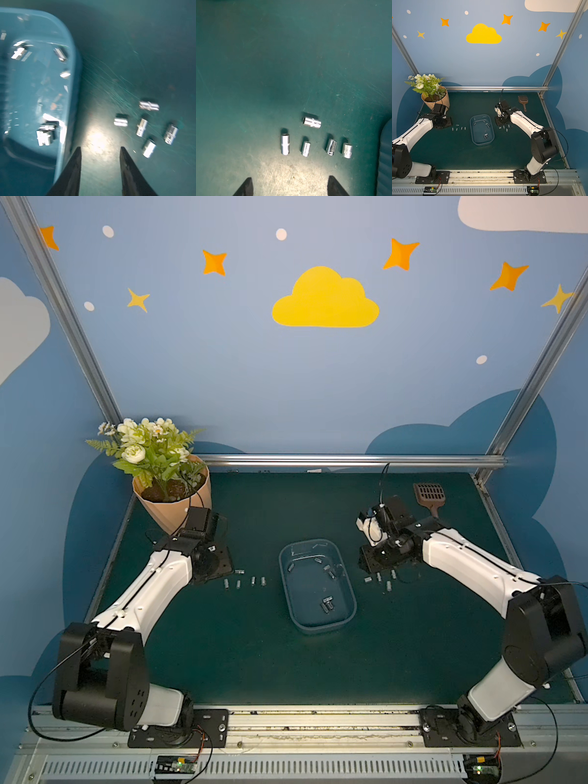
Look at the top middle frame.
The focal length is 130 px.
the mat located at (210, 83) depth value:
16.5cm
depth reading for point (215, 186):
16.8cm
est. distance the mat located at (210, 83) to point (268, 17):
11.5cm
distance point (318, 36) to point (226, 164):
21.8cm
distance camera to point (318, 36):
19.1cm
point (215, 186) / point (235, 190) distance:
2.8cm
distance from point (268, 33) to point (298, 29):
4.4cm
